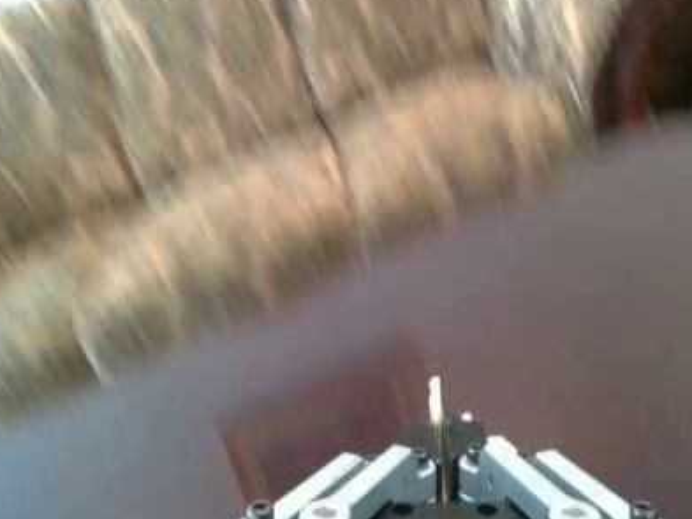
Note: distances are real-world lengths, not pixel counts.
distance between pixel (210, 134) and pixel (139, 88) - 0.7 feet
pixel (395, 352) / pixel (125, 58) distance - 4.4 feet
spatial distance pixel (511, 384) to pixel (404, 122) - 3.2 feet
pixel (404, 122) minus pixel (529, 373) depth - 3.0 feet
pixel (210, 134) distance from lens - 5.6 feet
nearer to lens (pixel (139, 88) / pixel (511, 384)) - pixel (511, 384)
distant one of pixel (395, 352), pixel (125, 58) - pixel (125, 58)
